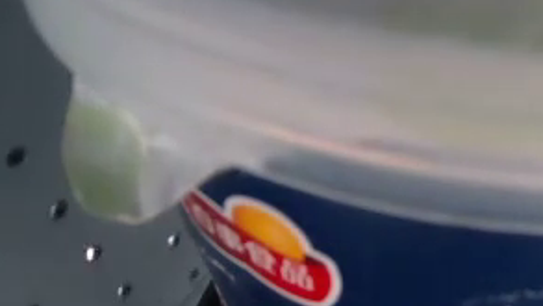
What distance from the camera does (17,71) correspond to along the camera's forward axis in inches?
6.83

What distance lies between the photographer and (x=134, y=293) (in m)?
0.238

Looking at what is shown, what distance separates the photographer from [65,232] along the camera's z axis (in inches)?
8.01

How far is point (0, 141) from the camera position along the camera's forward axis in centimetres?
17.7

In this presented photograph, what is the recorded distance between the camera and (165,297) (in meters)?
0.253

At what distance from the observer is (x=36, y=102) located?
18.1cm

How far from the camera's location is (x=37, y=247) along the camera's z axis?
0.198 m

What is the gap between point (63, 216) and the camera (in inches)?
7.89

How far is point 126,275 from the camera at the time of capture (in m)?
0.232
